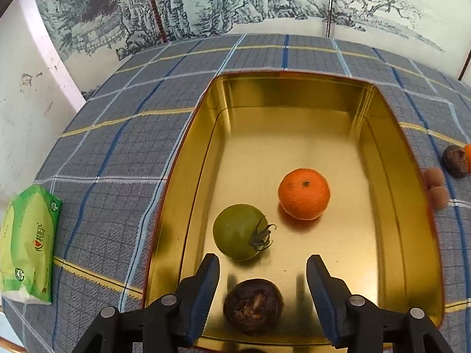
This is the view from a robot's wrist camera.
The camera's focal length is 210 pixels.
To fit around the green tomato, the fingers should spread 36 millimeters.
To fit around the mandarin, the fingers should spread 38 millimeters.
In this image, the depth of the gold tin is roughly 126 millimeters.
